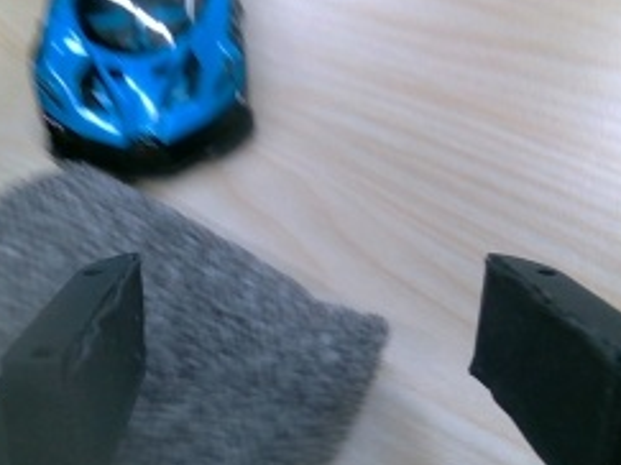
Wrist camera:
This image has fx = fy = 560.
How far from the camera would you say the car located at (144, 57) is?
Roughly 0.167 m.
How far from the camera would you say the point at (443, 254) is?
Roughly 0.160 m.
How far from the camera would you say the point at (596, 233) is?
Roughly 0.166 m.
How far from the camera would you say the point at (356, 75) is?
Roughly 0.198 m.
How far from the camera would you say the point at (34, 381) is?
Roughly 0.057 m.
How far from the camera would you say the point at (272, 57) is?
Roughly 0.201 m.
